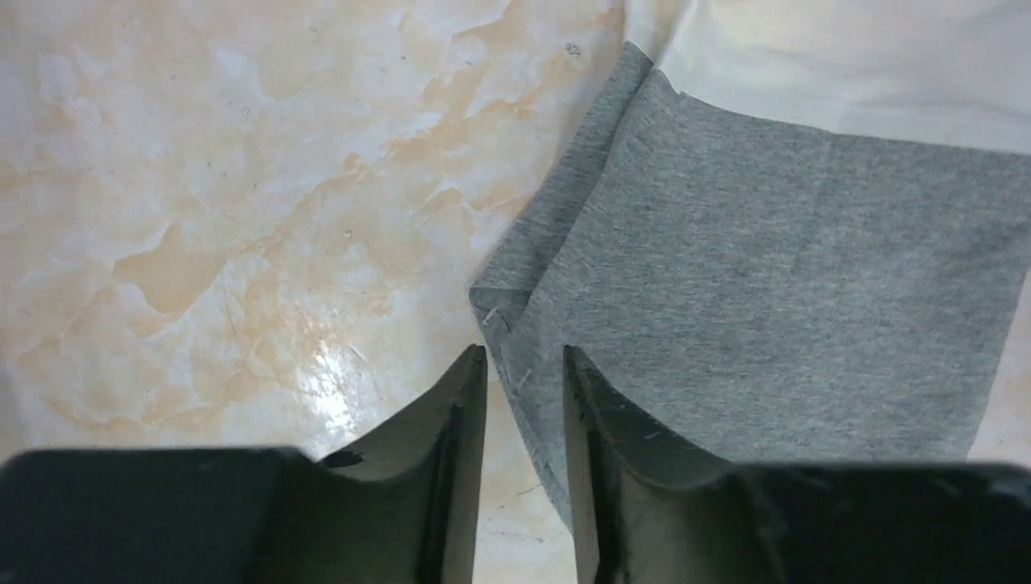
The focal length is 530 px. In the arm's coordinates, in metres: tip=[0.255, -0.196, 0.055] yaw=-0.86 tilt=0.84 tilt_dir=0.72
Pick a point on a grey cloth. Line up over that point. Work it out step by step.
Grey cloth: pixel (775, 264)
Where the gripper would land: (525, 342)
Gap right in the image ≈ 0.089 m
Gap up in the image ≈ 0.028 m
Image right, in the arm's axes = (cos(yaw), sin(yaw)) = (cos(-0.86), sin(-0.86)) = (0.652, -0.758)
Image up, in the arm's axes = (-sin(yaw), cos(yaw)) = (0.758, 0.652)
Move = gap right × image right + gap up × image up = 0.089 × (0.652, -0.758) + 0.028 × (0.758, 0.652) = (0.079, -0.049) m
New position = tip + move = (0.255, -0.196) + (0.079, -0.049) = (0.334, -0.245) m
Distance to move = √(0.079² + (-0.049)²) = 0.093 m
Lined up to begin with (within 0.02 m)? 0.093 ≥ 0.02, so no
